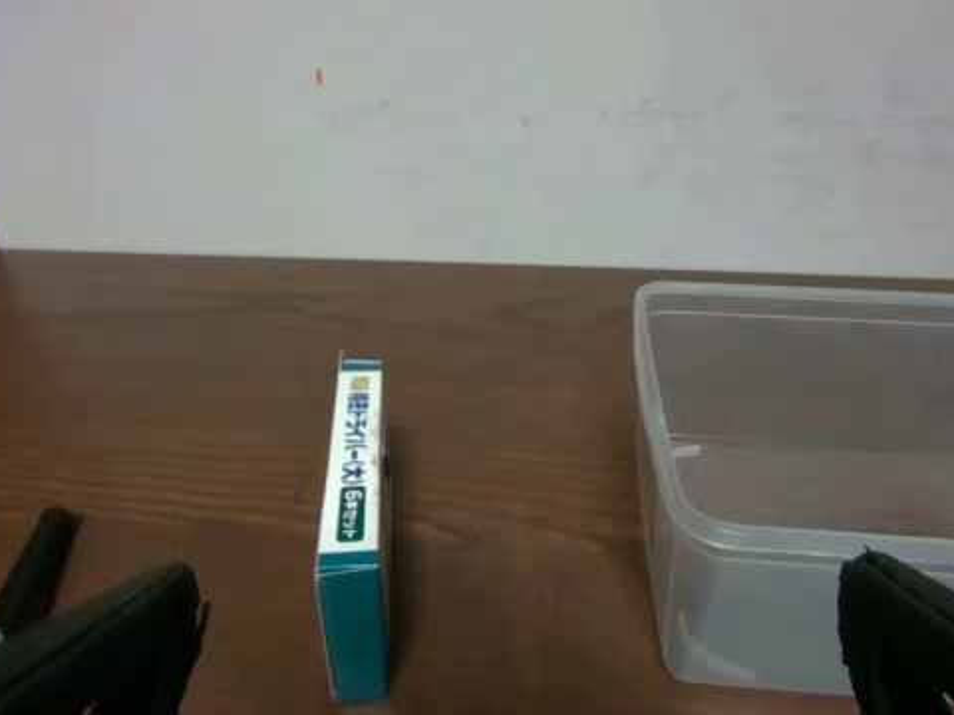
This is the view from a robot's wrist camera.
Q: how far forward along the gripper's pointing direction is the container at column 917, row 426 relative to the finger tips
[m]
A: About 0.242 meters.
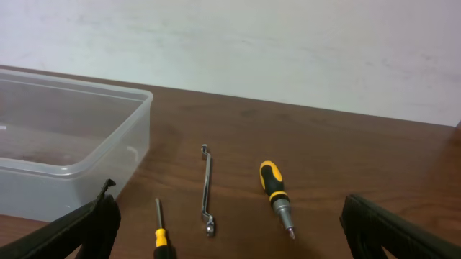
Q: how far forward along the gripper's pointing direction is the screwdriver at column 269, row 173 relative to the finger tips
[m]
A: About 0.206 meters.
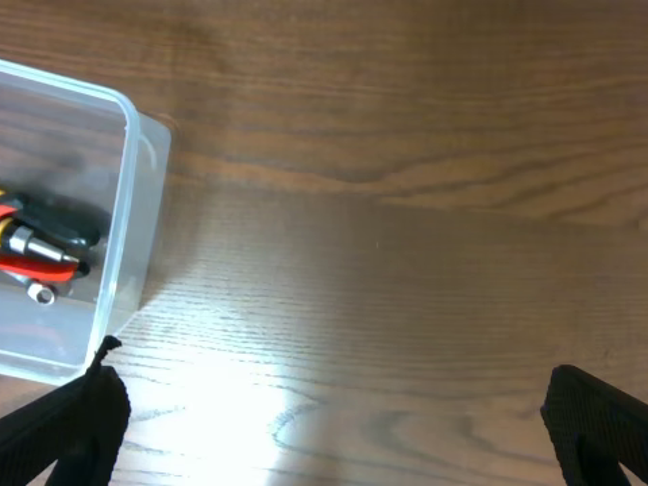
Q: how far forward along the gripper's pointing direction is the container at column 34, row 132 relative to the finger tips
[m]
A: About 0.275 meters.
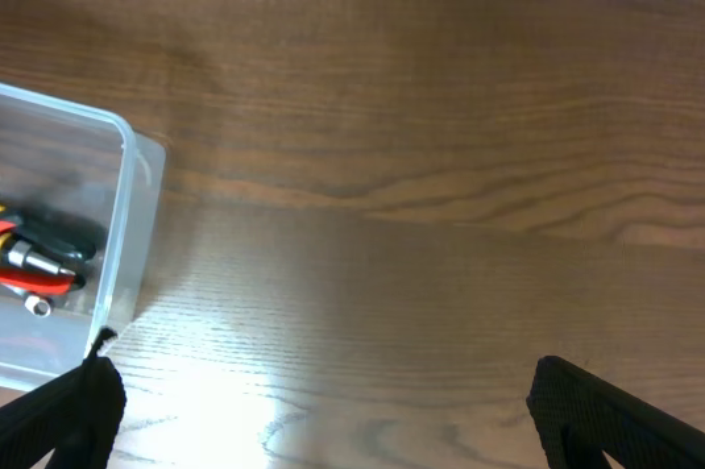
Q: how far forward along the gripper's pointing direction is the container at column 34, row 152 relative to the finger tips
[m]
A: About 0.274 meters.
